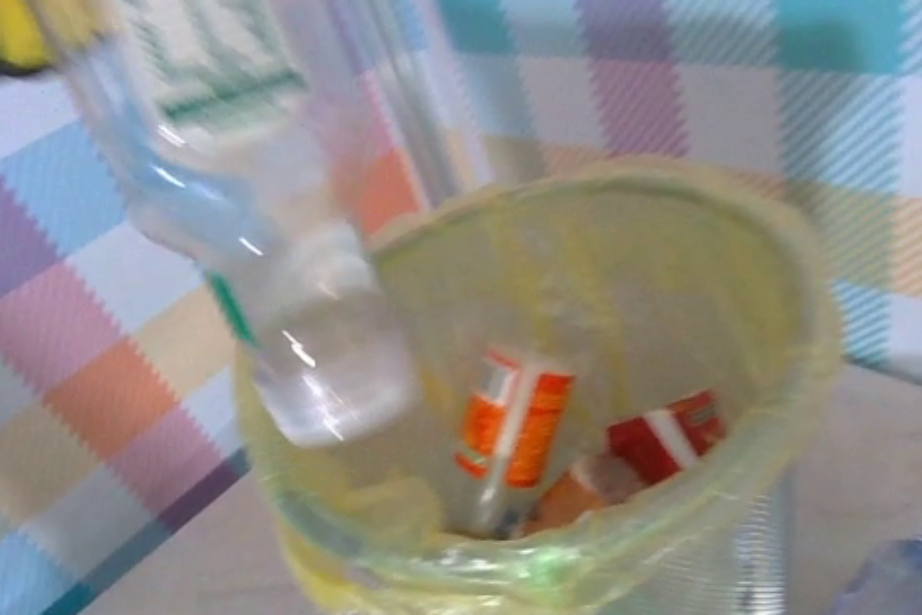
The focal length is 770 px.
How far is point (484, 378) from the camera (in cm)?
47.7
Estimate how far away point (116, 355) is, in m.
0.70
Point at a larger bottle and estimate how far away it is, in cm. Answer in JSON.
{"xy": [212, 67], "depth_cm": 16.1}
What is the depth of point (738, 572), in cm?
35.4
